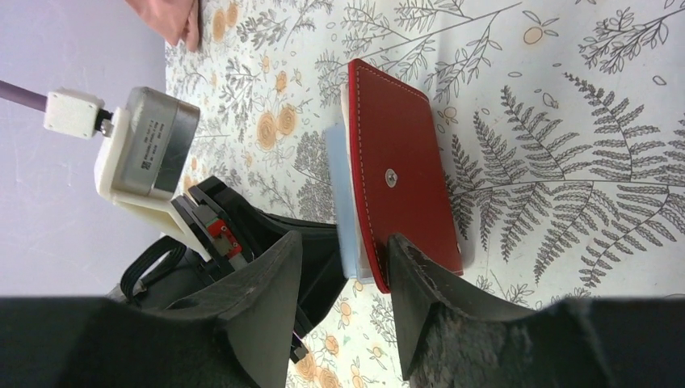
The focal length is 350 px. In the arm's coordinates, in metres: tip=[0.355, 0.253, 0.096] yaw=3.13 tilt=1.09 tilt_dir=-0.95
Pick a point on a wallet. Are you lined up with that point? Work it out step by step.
Wallet: at (401, 200)
Spot straight below the gripper: (434, 224)
Error right in the picture ≈ 0.005 m, after correcting for the viewing angle (in raw pixels, the point is left of the landing spot)
Error up in the picture ≈ 0.016 m
Picture right, in the arm's axes = (cos(yaw), sin(yaw)) = (cos(3.13), sin(3.13)) = (-1.000, 0.012)
Picture up, in the arm's axes = (-sin(yaw), cos(yaw)) = (-0.012, -1.000)
Move = error right × picture right + error up × picture up = 0.005 × (-1.000, 0.012) + 0.016 × (-0.012, -1.000) = (-0.005, -0.016) m
Target = tip + move = (0.355, 0.253) + (-0.005, -0.016) = (0.350, 0.237) m
Length of the move = √((-0.005)² + (-0.016)²) = 0.017 m
Lined up (within 0.02 m)? 0.017 < 0.02, so yes
